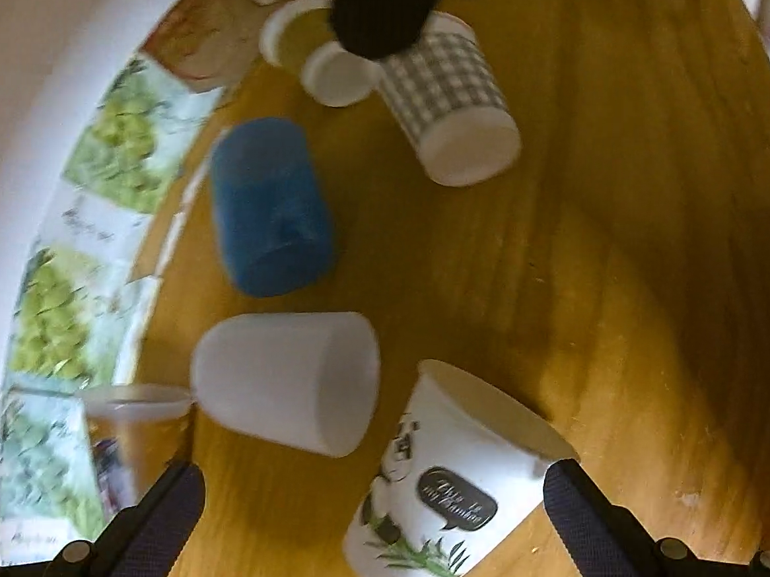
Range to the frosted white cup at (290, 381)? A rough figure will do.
About 17 centimetres
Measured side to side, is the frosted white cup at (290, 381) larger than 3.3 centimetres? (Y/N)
Y
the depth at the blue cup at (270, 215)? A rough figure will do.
About 20 centimetres
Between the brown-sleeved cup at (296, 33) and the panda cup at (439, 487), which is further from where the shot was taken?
The brown-sleeved cup
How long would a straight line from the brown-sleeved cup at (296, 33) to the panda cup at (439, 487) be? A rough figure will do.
About 29 centimetres
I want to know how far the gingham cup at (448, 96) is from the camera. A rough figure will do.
About 16 centimetres
